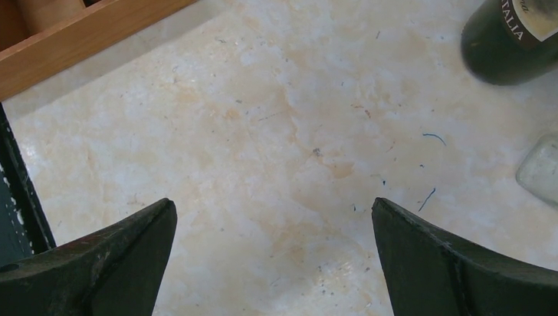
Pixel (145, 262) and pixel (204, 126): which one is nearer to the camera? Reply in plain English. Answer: Between pixel (145, 262) and pixel (204, 126), the one that comes first in depth is pixel (145, 262).
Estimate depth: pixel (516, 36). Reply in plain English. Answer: The estimated depth of pixel (516, 36) from the camera is 21.4 centimetres.
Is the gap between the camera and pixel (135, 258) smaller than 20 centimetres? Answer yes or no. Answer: Yes.
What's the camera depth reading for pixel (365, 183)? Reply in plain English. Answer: In this image, the depth of pixel (365, 183) is roughly 29.0 centimetres.
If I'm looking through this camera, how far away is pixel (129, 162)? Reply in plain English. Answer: The distance from the camera to pixel (129, 162) comes out to 31.6 centimetres.
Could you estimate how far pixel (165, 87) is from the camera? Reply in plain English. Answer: Looking through the camera, pixel (165, 87) is about 31.8 centimetres away.
